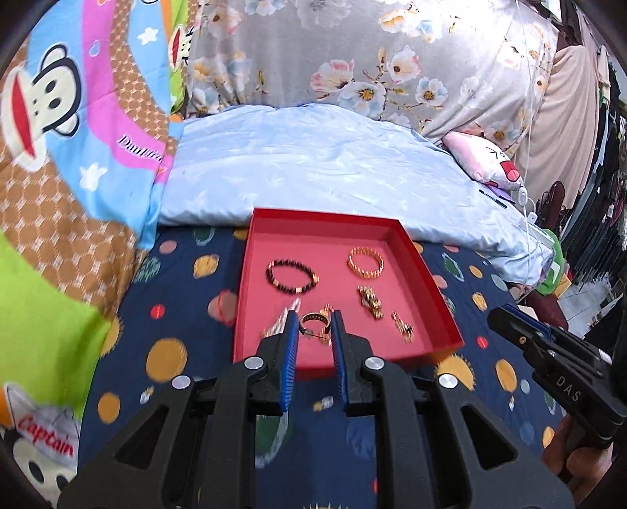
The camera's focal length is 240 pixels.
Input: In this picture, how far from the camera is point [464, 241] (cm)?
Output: Roughly 45.2 cm.
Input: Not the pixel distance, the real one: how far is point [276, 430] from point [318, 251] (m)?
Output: Roughly 0.257 m.
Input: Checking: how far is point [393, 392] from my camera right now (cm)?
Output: Roughly 6.3 cm.
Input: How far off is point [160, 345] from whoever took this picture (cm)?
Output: Roughly 21.5 cm.
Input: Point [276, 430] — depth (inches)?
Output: Roughly 6.9 in.
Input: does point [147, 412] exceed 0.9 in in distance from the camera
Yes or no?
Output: Yes.
